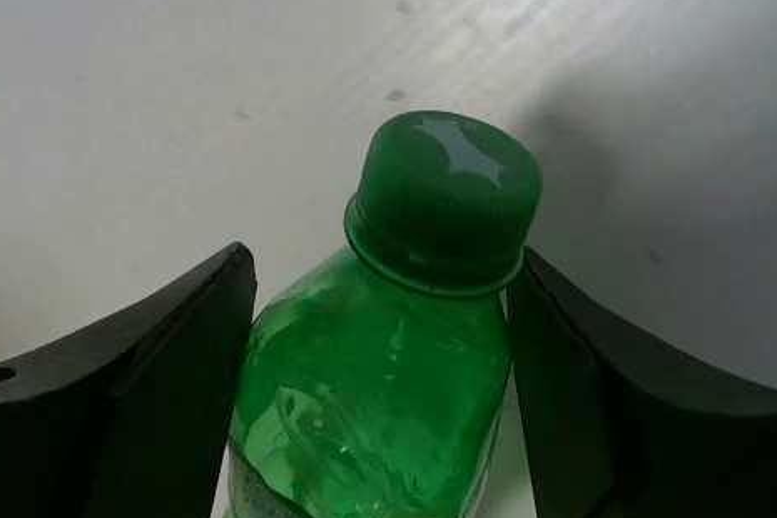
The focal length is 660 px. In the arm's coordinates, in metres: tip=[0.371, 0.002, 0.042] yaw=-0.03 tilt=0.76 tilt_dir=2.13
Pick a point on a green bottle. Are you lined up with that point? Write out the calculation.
Green bottle: pixel (373, 378)
Going straight down, the gripper lands at: (382, 261)
Gap right in the image ≈ 0.018 m
Gap up in the image ≈ -0.006 m
Image right, in the arm's axes = (cos(yaw), sin(yaw)) = (cos(-0.03), sin(-0.03)) = (1.000, -0.030)
Image up, in the arm's axes = (-sin(yaw), cos(yaw)) = (0.030, 1.000)
Move = gap right × image right + gap up × image up = 0.018 × (1.000, -0.030) + (-0.006) × (0.030, 1.000) = (0.018, -0.007) m
New position = tip + move = (0.371, 0.002) + (0.018, -0.007) = (0.389, -0.005) m
Length of the move = √(0.018² + (-0.007)²) = 0.019 m
Lined up (within 0.02 m)? 0.019 < 0.02, so yes
